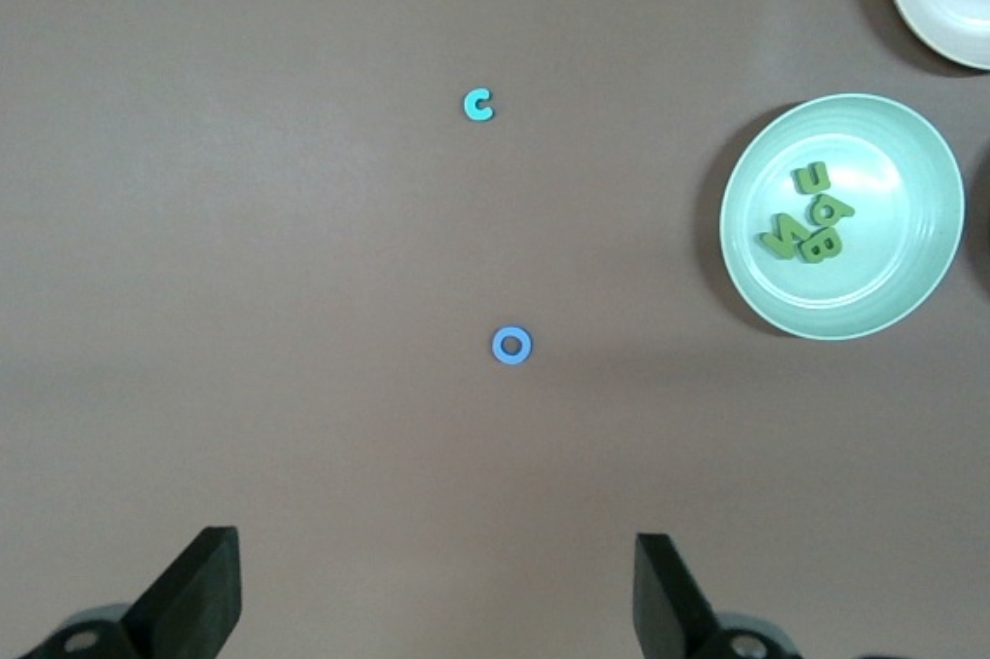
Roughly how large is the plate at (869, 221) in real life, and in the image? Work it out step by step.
True size ≈ 19.8 cm
Opposite edges: (841, 94), (841, 339)
Apparent size = 339 - 94 = 245 px
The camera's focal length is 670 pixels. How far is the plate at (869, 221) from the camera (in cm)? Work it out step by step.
Distance = focal length * true size / apparent size = 670 * 19.8 / 245 = 54.1 cm
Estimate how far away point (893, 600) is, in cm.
62.1
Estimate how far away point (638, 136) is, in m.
0.554
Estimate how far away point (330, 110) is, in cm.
55.1
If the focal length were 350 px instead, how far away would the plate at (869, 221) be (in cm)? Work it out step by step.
Distance = focal length * true size / apparent size = 350 * 19.8 / 245 = 28.3 cm
